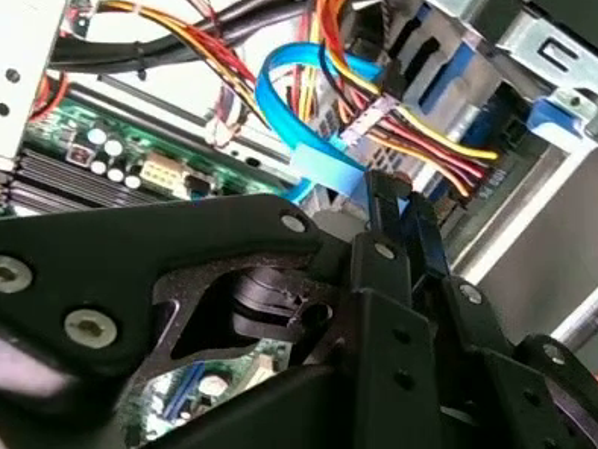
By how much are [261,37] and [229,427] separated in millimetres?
257

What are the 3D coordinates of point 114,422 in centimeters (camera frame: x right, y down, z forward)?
(-2.3, 2.4, 7.5)

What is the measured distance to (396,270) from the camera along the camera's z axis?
116mm

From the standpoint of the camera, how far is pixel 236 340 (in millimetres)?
109

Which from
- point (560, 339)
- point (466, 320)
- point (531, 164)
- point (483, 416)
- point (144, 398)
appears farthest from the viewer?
point (144, 398)

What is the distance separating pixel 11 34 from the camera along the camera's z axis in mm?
150

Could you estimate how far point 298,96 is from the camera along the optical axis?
265 millimetres

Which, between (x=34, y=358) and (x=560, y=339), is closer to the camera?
(x=34, y=358)

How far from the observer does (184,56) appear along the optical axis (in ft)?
0.866

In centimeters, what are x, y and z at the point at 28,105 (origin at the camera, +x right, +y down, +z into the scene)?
(-6.9, -3.0, 16.1)

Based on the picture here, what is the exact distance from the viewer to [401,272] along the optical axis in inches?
4.57

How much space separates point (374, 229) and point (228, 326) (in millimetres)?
42

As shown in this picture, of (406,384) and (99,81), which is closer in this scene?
(406,384)

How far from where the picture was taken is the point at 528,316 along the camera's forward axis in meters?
0.262

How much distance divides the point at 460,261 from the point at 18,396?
0.175 m

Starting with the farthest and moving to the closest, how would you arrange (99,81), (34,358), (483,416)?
1. (99,81)
2. (483,416)
3. (34,358)

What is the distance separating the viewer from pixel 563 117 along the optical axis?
0.595ft

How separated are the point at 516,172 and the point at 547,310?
0.284ft

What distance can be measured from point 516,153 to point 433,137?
0.029 metres

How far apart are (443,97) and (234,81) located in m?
0.085

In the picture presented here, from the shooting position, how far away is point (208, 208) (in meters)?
0.105

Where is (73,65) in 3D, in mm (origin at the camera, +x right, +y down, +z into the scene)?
(-86, -61, 241)

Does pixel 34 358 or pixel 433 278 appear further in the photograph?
pixel 433 278
